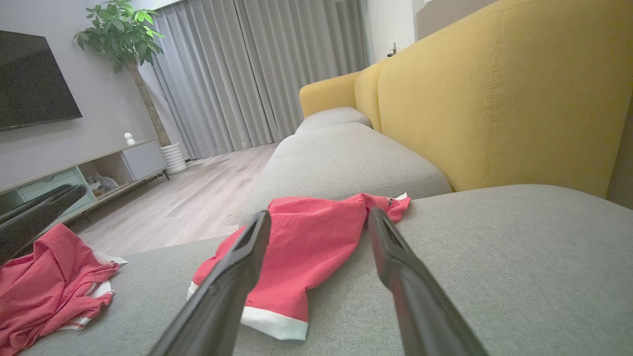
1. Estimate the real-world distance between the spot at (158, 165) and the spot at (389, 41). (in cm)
Roughly 268cm in a straight line.
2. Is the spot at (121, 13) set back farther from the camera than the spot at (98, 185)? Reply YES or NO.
YES
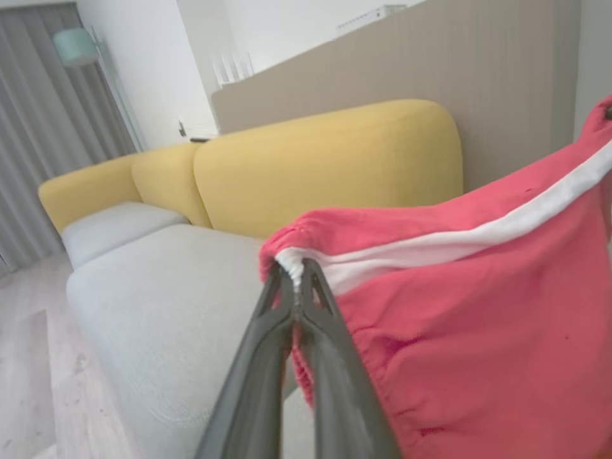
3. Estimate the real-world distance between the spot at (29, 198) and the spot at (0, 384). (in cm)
Roughly 210cm in a straight line.
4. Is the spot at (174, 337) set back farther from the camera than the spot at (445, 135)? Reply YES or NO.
NO
